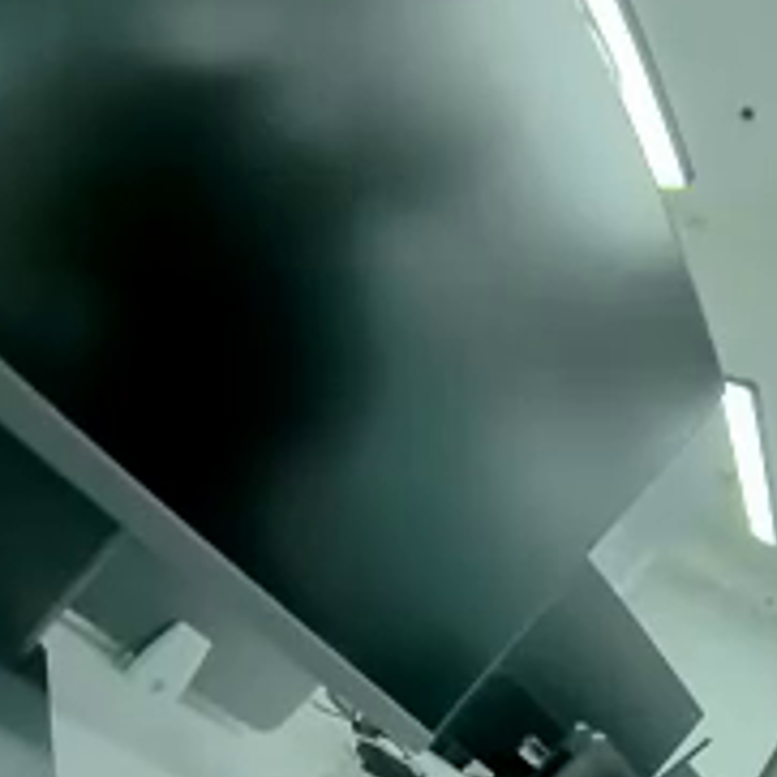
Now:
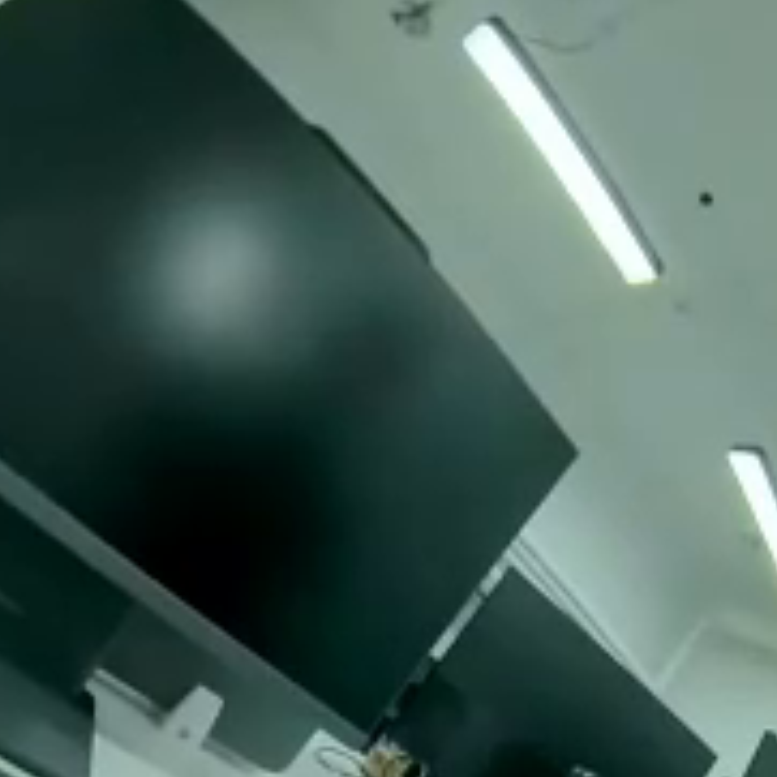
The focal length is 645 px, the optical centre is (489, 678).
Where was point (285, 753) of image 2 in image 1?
[274, 706]
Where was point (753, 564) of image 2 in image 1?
[722, 500]
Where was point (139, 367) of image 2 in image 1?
[185, 146]
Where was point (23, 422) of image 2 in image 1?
out of view
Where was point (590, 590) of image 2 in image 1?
hidden
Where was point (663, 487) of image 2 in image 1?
hidden
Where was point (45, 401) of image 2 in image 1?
[11, 184]
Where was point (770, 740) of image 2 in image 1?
out of view
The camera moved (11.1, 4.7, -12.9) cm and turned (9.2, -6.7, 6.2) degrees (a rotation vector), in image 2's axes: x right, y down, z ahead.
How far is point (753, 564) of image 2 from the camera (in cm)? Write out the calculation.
In image 1: (722, 500)
Lens distortion: too large to triangulate
Depth by eye ≈ 452.7 cm
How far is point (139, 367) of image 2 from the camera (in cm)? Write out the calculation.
In image 1: (185, 146)
Lens distortion: too large to triangulate
Depth by eye ≈ 33.9 cm
